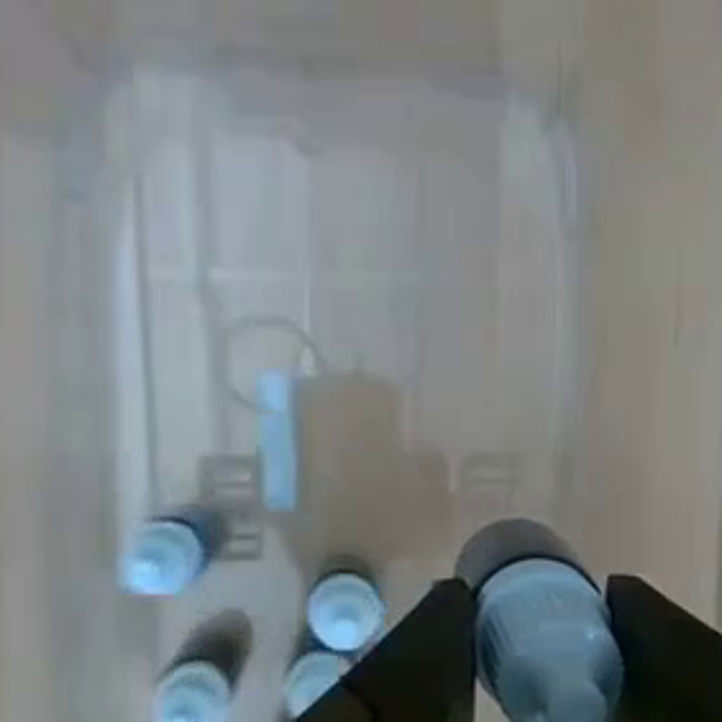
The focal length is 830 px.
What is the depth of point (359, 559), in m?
0.244
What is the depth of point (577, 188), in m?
0.249
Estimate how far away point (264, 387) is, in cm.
23.7
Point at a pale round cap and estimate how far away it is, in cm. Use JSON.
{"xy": [162, 561], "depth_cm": 19.5}
